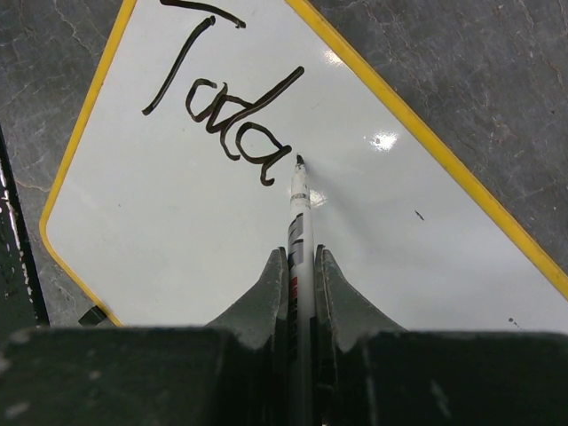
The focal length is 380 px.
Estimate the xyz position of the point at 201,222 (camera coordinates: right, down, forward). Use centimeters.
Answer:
(-4.9, 0.6, 23.1)

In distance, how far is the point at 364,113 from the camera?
0.524ft

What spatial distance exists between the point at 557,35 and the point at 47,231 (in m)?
0.517

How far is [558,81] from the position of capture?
0.378m

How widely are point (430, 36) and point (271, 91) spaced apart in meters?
0.280

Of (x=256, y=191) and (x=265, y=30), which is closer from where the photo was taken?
(x=265, y=30)

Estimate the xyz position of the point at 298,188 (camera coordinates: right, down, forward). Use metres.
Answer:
(0.007, -0.011, 0.167)

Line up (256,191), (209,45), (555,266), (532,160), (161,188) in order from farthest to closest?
(532,160), (161,188), (256,191), (209,45), (555,266)

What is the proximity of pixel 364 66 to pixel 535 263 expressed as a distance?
10.8cm

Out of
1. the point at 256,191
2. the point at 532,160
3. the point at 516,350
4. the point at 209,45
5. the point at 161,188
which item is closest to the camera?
the point at 516,350

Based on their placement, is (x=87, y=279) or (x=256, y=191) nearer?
(x=256, y=191)

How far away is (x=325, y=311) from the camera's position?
8.4 cm

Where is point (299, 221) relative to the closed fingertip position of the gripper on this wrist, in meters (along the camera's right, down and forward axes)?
(-0.002, -0.014, 0.001)

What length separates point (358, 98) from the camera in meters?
0.158

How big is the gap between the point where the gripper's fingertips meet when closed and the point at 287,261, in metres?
0.025

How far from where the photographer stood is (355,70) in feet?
0.507

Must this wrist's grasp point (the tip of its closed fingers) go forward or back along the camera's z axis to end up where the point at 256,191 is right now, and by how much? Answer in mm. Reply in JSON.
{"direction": "forward", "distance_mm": 54}

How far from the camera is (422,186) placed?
0.161 meters

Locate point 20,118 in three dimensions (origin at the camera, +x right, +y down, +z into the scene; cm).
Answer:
(-23.3, -8.4, 35.5)

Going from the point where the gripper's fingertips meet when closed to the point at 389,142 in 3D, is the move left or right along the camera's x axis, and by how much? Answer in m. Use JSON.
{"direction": "right", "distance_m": 0.036}

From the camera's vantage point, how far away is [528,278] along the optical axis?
0.509ft

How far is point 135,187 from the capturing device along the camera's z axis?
24.4 centimetres

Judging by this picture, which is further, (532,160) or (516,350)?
(532,160)

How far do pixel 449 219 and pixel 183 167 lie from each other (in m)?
0.144

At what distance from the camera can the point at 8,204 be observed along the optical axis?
0.347 m

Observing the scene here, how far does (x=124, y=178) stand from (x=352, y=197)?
0.147m

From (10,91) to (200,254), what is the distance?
260mm
